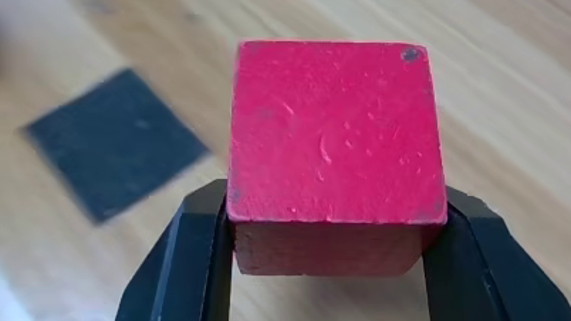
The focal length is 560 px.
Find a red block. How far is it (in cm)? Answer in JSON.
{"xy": [337, 191], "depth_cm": 10.3}
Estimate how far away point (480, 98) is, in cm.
23.1
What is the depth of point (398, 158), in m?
0.11
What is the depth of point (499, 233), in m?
0.10
